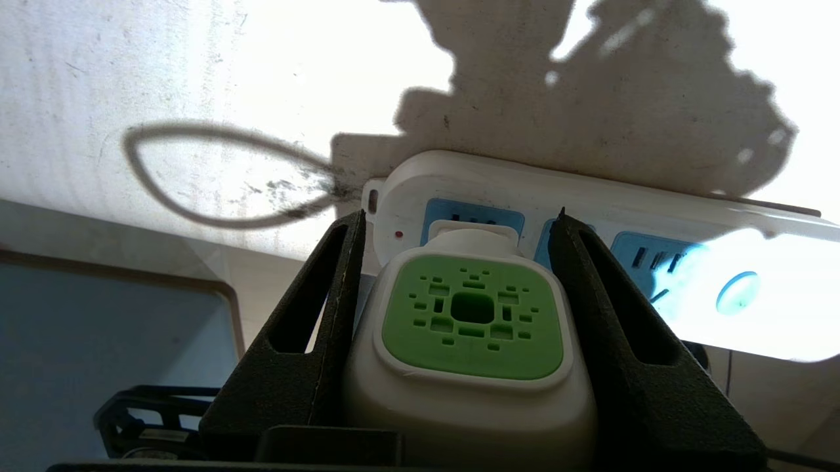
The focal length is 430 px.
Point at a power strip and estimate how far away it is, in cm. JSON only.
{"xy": [730, 263], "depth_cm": 17.3}
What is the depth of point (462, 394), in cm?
7.2
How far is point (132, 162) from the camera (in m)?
0.196
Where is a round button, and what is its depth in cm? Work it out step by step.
Pixel: (739, 292)
Endpoints: (719, 312), (757, 274)
Span in pixels = √((757 − 719)² + (312 − 274)²) = 54 px
True span ≈ 2.2 cm
Distance = focal length × true span ÷ span in pixels = 430 × 2.2 ÷ 54 = 17.5 cm
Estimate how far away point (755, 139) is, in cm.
15.8
